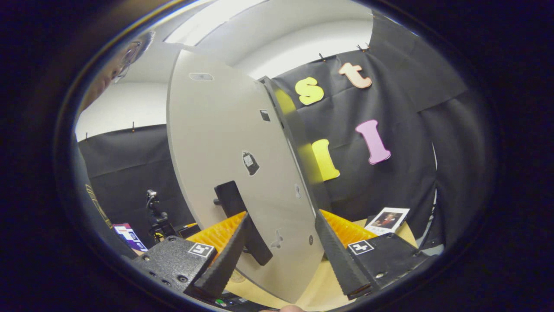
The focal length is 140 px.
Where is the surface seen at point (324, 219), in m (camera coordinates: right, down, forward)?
(0.046, 0.068, 0.121)

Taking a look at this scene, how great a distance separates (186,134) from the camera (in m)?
0.165

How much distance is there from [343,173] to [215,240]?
91.2 centimetres

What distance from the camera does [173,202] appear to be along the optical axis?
657 mm

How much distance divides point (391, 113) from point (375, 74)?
36.4 centimetres

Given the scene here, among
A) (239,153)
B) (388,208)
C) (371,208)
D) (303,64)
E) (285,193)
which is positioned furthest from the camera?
(303,64)

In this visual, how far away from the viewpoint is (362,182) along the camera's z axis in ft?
2.568

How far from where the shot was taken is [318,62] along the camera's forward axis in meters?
0.868

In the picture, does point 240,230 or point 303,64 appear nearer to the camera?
point 240,230

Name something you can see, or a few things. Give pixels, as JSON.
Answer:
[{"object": "door", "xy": [234, 173]}, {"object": "dark handle", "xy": [258, 242]}]

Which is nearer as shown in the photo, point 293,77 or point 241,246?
point 241,246

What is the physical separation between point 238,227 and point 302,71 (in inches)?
49.71

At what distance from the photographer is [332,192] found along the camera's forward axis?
2.946 ft

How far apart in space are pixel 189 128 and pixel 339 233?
234 mm

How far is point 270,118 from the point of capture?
40.7 cm

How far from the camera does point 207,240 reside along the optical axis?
8.4 cm

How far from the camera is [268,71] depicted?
46.08 inches

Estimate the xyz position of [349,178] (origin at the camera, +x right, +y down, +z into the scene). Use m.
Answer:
(0.474, 0.145, 0.833)
